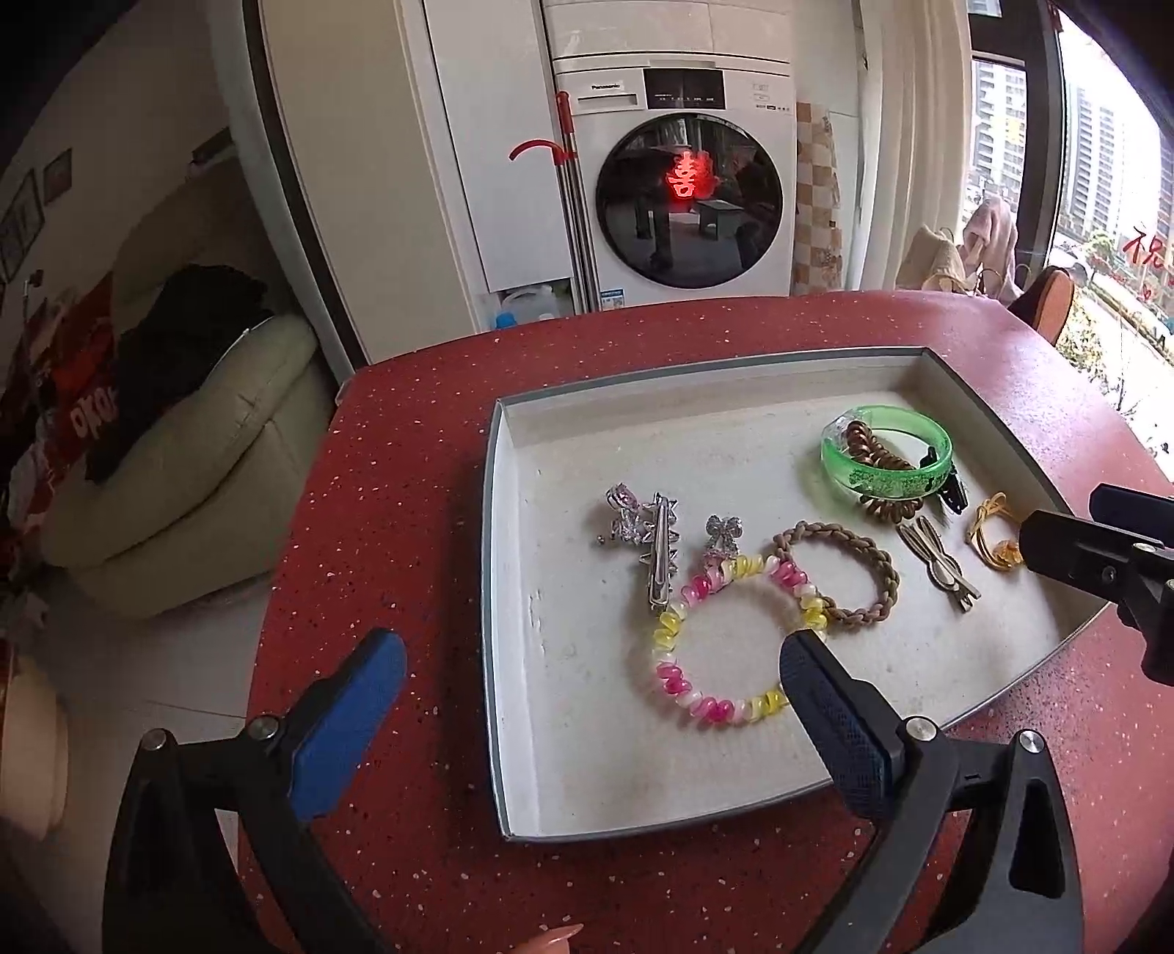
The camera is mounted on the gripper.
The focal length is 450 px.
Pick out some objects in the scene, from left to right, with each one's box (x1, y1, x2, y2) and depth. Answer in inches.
- white shallow box: [483, 349, 1104, 840]; 6.0 in
- white washing machine: [553, 53, 797, 307]; 34.1 in
- silver hair clip: [606, 484, 679, 613]; 8.0 in
- colorful beaded bracelet: [652, 555, 828, 725]; 5.8 in
- silver hair clip: [703, 514, 743, 566]; 7.3 in
- brown braided hair tie: [774, 521, 900, 627]; 7.0 in
- green plastic bracelet: [821, 405, 953, 500]; 6.8 in
- brown coiled hair tie: [845, 420, 922, 524]; 7.8 in
- black hair clip: [920, 447, 969, 515]; 7.2 in

